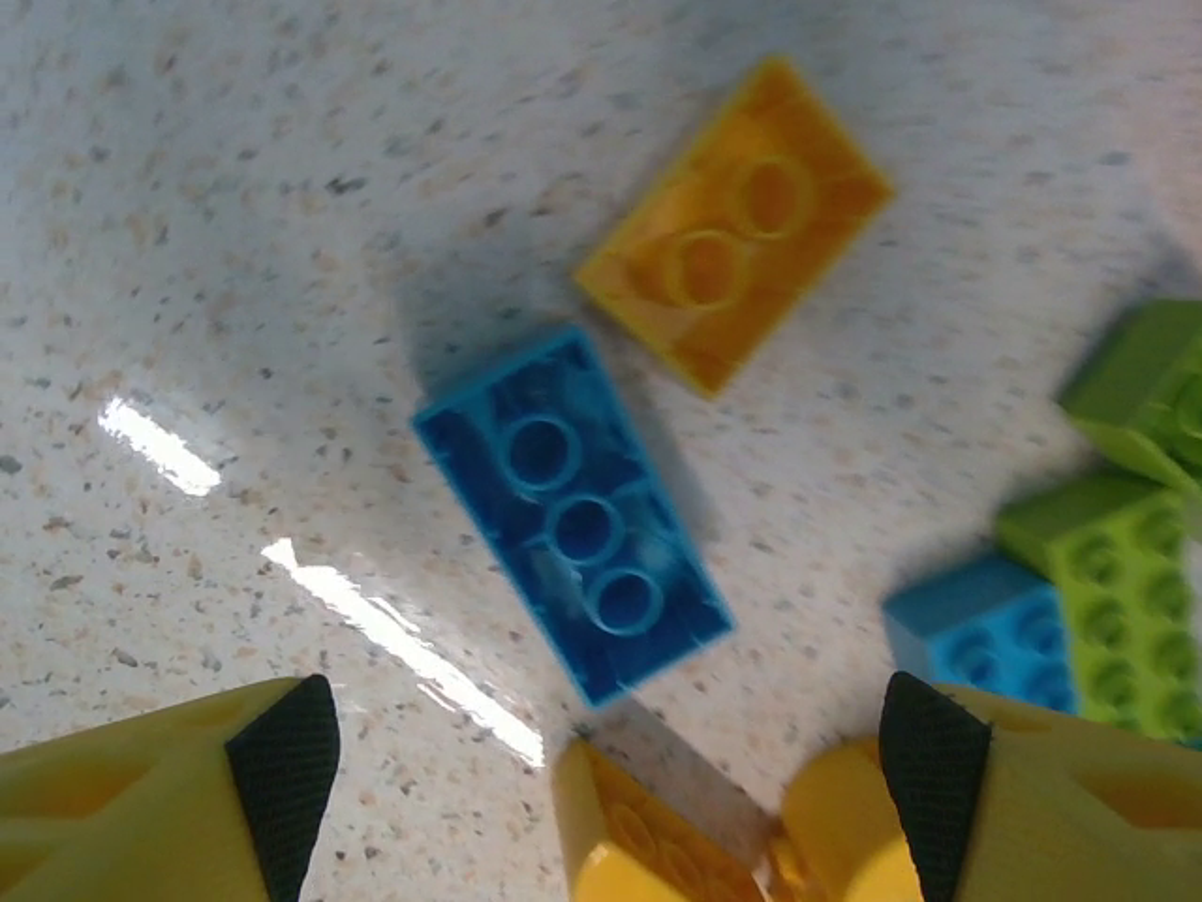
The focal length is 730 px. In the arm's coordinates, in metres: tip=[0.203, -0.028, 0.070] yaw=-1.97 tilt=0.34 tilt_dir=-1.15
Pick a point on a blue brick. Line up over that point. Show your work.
Blue brick: pixel (573, 512)
Spot straight below the gripper: (557, 586)
Offset right in the image ≈ 0.003 m
Offset up in the image ≈ 0.014 m
Image right, in the arm's axes = (cos(yaw), sin(yaw)) = (cos(-1.97), sin(-1.97)) = (-0.389, -0.921)
Image up, in the arm's axes = (-sin(yaw), cos(yaw)) = (0.921, -0.389)
Move = offset right × image right + offset up × image up = 0.003 × (-0.389, -0.921) + 0.014 × (0.921, -0.389) = (0.012, -0.008) m
Target = tip + move = (0.203, -0.028) + (0.012, -0.008) = (0.215, -0.036) m
Length of the move = √(0.012² + (-0.008)²) = 0.014 m
Lined up before moving (within 0.02 m)? 0.014 < 0.02, so yes
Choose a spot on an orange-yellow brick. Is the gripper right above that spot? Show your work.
Orange-yellow brick: pixel (733, 222)
Spot straight below the gripper: (557, 586)
Offset right in the image ≈ 0.030 m
Offset up in the image ≈ 0.064 m
Image right, in the arm's axes = (cos(yaw), sin(yaw)) = (cos(-1.97), sin(-1.97)) = (-0.389, -0.921)
Image up, in the arm's axes = (-sin(yaw), cos(yaw)) = (0.921, -0.389)
Move = offset right × image right + offset up × image up = 0.030 × (-0.389, -0.921) + 0.064 × (0.921, -0.389) = (0.047, -0.053) m
Target = tip + move = (0.203, -0.028) + (0.047, -0.053) = (0.250, -0.081) m
Length of the move = √(0.047² + (-0.053)²) = 0.071 m
Lined up (within 0.02 m)? 0.071 ≥ 0.02, so no
